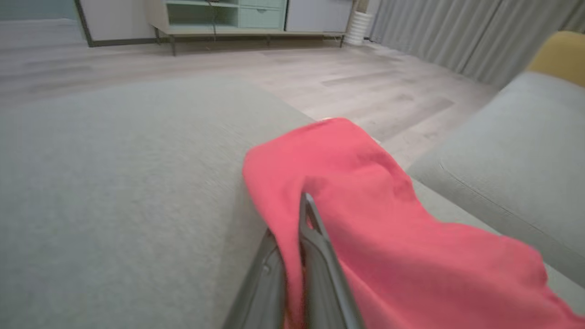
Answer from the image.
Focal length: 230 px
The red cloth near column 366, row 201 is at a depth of 16.9 centimetres.
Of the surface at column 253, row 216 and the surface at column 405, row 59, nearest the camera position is the surface at column 253, row 216.
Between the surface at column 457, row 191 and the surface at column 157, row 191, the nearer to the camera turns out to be the surface at column 157, row 191.
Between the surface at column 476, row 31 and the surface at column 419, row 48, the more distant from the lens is the surface at column 419, row 48.
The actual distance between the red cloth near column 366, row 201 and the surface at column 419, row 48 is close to 376.0 centimetres.
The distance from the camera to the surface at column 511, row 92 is 97.7 centimetres.
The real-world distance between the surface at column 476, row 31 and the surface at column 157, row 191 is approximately 367.4 centimetres.
